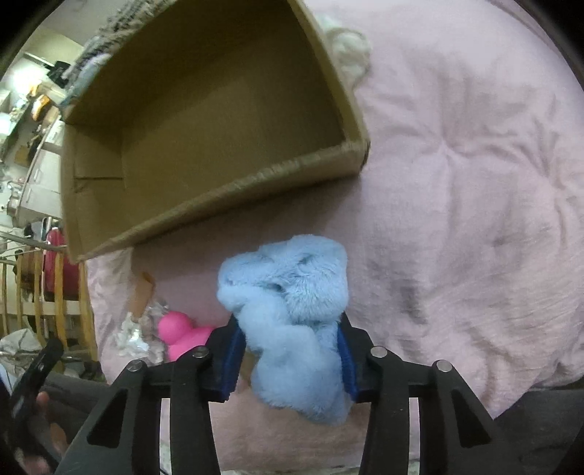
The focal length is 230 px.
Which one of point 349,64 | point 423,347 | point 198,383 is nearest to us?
point 198,383

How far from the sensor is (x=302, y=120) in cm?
15.6

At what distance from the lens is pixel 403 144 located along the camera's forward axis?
0.140 m

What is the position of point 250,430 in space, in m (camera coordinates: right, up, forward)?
(-0.027, -0.122, 0.118)

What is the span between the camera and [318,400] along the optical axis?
3.05 inches

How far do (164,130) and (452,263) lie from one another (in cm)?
28.9

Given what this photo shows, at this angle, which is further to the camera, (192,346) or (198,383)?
(192,346)

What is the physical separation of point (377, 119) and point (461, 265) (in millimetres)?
126

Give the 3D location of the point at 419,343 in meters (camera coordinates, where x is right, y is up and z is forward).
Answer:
(0.071, -0.050, 0.103)

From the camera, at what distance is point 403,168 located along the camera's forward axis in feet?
0.421

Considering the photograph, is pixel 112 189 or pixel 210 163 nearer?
pixel 210 163

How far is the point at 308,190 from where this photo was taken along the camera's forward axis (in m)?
0.151

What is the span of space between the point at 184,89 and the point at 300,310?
25.4 centimetres

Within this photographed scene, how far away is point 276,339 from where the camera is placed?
87 millimetres

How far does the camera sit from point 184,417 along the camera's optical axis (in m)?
0.045

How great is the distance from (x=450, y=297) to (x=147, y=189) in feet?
0.975

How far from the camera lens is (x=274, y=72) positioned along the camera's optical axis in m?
0.154
